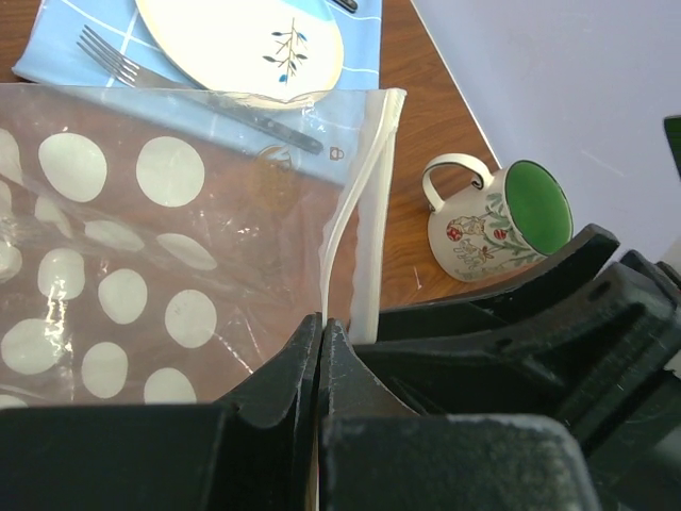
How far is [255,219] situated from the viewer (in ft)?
1.035

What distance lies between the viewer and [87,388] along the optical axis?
0.875ft

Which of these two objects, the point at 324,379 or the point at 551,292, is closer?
the point at 324,379

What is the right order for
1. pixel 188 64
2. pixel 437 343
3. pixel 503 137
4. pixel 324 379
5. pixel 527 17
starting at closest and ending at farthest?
pixel 324 379 < pixel 437 343 < pixel 188 64 < pixel 527 17 < pixel 503 137

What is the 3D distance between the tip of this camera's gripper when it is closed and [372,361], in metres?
0.023

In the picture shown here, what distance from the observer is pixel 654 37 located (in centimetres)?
44.4

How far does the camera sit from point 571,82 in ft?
1.699

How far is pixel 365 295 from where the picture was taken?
0.162 metres

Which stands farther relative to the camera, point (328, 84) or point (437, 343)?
point (328, 84)

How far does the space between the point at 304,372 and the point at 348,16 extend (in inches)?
19.92

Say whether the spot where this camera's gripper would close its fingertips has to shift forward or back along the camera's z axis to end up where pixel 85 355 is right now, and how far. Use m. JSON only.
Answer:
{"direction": "forward", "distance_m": 0.124}

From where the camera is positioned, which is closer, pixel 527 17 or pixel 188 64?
pixel 188 64

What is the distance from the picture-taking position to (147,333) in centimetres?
28.6

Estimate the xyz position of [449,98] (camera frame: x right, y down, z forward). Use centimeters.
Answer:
(13.8, -21.7, 55.8)

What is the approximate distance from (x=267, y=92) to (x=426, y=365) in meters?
0.336

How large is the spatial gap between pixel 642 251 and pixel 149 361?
0.582m

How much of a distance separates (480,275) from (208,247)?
11.30 inches

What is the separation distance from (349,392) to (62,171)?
299 mm

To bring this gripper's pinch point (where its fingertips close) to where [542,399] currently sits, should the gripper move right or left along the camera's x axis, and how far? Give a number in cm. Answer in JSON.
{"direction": "right", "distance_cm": 6.7}

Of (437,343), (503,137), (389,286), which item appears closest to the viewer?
(437,343)

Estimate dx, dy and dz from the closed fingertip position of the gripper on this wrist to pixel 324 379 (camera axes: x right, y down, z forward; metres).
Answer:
(0.003, 0.002, -0.059)

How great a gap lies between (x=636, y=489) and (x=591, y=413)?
39mm

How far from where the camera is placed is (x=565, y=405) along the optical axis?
0.380 feet

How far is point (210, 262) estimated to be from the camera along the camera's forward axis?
0.986 ft

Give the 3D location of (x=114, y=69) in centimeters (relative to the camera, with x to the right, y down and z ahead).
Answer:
(-18.9, -15.3, 33.2)

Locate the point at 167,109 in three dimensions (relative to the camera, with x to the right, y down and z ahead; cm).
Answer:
(-14.3, -11.9, 32.7)

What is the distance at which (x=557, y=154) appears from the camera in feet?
1.856
